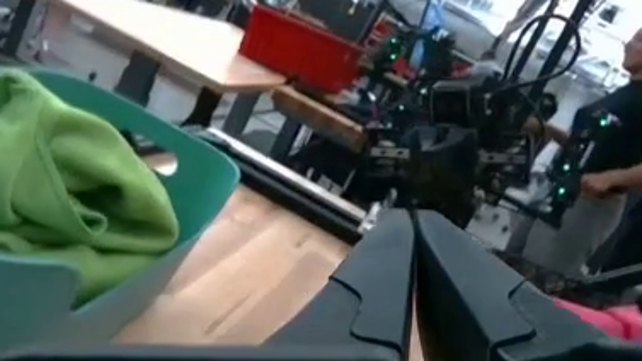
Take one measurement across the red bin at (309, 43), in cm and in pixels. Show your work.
True size ≈ 48.8 cm
Edge pixels: (246, 26), (355, 78)
Size in the image = sqrt((355 - 246)^2 + (78 - 26)^2) = 121 px
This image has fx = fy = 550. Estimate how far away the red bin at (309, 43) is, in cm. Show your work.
Depth = focal length * true size / size in the image = 550 * 48.8 / 121 = 221.8 cm
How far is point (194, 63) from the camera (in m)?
1.560
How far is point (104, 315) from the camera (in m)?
0.317
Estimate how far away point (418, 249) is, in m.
0.087
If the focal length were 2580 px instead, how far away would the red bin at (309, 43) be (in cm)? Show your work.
Depth = focal length * true size / size in the image = 2580 * 48.8 / 121 = 1040.5 cm
